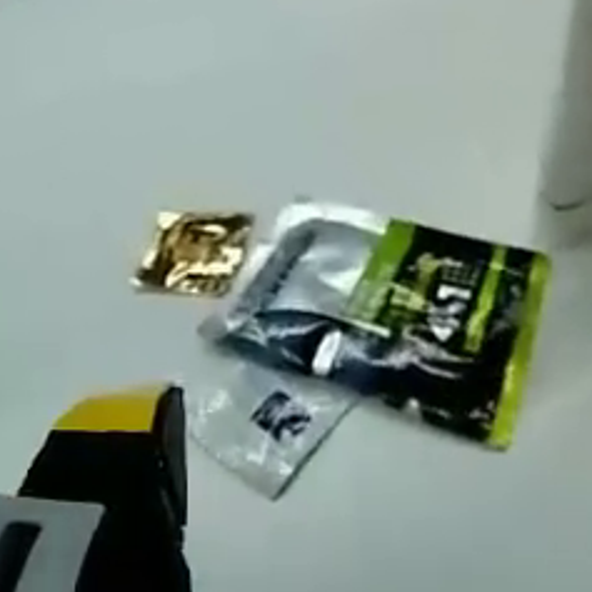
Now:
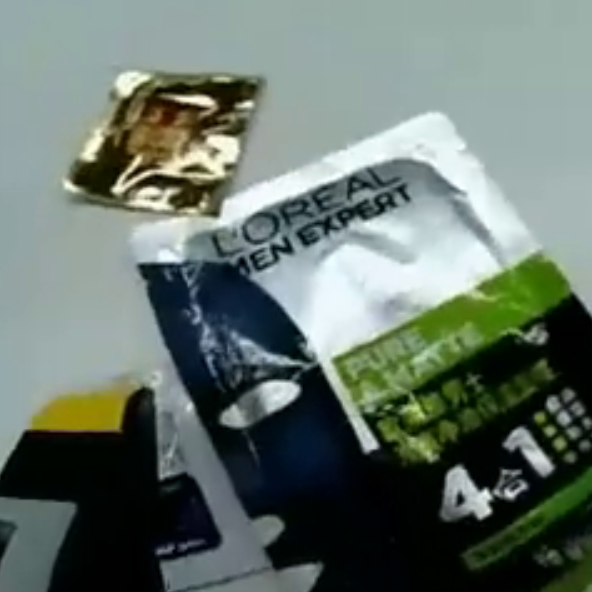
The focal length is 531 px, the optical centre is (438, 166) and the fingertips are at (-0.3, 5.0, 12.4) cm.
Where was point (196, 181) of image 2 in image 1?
[216, 275]
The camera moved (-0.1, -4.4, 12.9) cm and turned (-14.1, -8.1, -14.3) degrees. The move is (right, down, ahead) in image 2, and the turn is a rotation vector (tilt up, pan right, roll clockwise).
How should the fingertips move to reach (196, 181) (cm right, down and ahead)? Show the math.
In image 1: (216, 275)
Lens distortion: large, but it mostly cancels out here
Without the rotation = (216, 275) rotated by (14.1, 8.1, 14.3) degrees = (298, 96)
Shift in x = 298 - 196 = 102 px
Pixels from centre = 298 - 438 = -140 px
Depth = (focal length · move right - pixels from centre · move ahead) / shift = (531 · (-0.1) - (-140) · 12.9) / 102 = (-53.1 - (-1806)) / 102 = 1752.9 / 102 = 17.2 cm
Right of the camera ≈ -8.5 cm
Down from the camera ≈ 0.5 cm
From the fingertips = (right, down, depth) - fingertips = (-8.5, 0.5, 17.2) - (-0.3, 5.0, 12.4) = (-8.2, -4.5, 4.8) cm
Between the fingers? no
